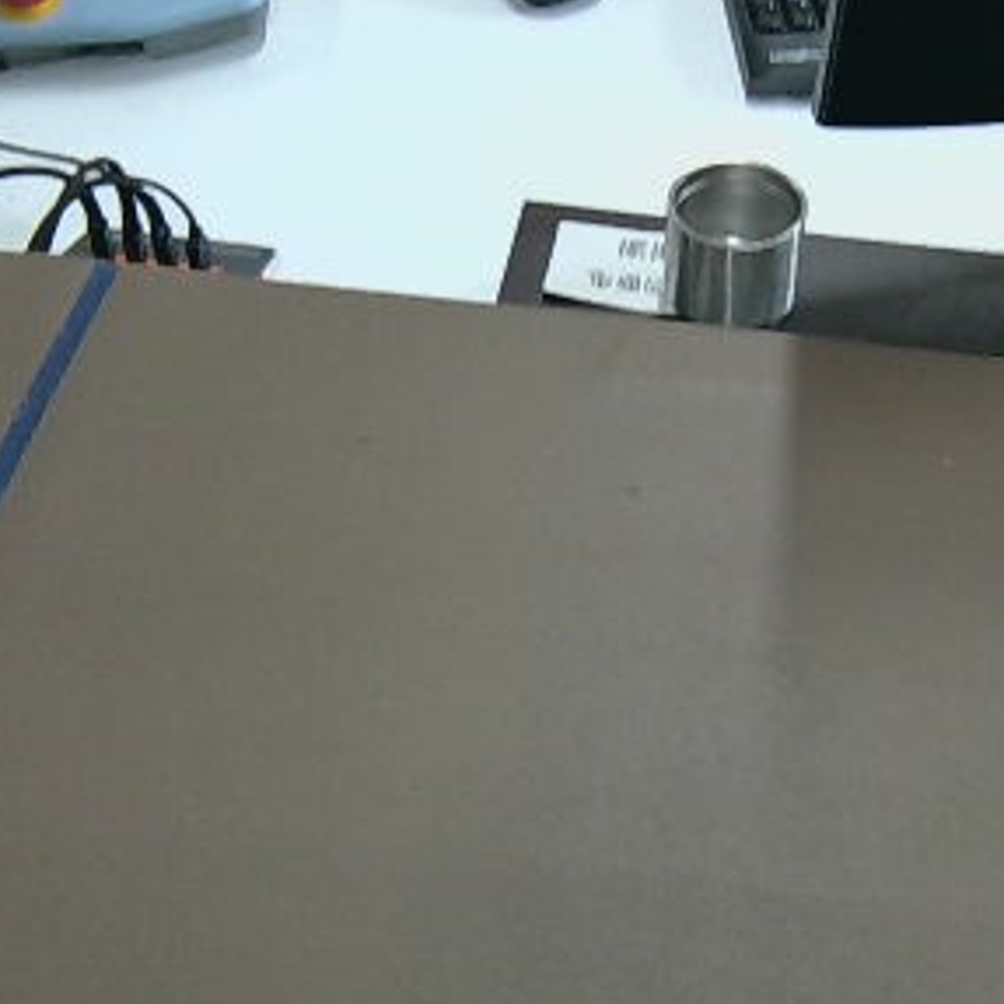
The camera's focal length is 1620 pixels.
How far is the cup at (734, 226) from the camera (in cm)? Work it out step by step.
Physical size ≈ 6.5 cm
Edge pixels: (734, 166), (734, 323)
Size in pixels = 323 − 166 = 157 px
Depth = focal length × physical size / size in pixels = 1620 × 6.5 / 157 = 67.1 cm
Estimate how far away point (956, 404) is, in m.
0.618
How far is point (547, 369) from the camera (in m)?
0.617
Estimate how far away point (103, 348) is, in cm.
61.4
